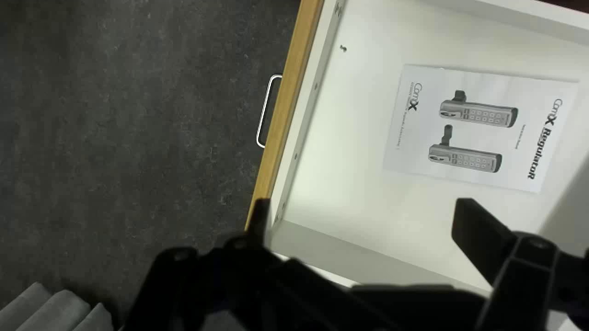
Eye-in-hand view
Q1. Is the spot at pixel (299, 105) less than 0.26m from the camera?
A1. nope

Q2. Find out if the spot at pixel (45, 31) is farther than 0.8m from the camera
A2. yep

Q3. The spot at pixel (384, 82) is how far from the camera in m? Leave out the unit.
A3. 0.438

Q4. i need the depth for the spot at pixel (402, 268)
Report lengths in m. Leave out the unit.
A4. 0.494

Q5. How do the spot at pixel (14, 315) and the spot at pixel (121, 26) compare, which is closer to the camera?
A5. spot at pixel (121, 26)

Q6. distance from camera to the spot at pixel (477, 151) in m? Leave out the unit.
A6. 0.441

